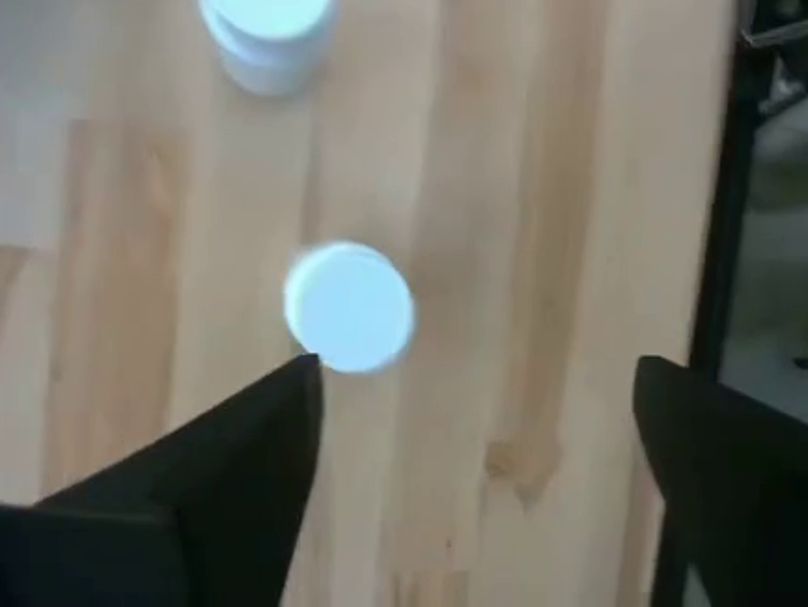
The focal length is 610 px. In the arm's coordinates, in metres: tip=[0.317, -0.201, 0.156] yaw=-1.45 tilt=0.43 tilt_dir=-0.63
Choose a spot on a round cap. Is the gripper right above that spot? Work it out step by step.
Round cap: pixel (349, 301)
Spot straight below the gripper: (375, 328)
Offset right in the image ≈ -0.008 m
Offset up in the image ≈ 0.009 m
Image right, in the arm's axes = (cos(yaw), sin(yaw)) = (cos(-1.45), sin(-1.45)) = (0.121, -0.993)
Image up, in the arm's axes = (-sin(yaw), cos(yaw)) = (0.993, 0.121)
Move = offset right · image right + offset up · image up = -0.008 · (0.121, -0.993) + 0.009 · (0.993, 0.121) = (0.008, 0.009) m
New position = tip + move = (0.317, -0.201) + (0.008, 0.009) = (0.325, -0.192) m
Distance to move = √(0.008² + 0.009²) = 0.012 m
Lined up (within 0.02 m)? 0.012 < 0.02, so yes
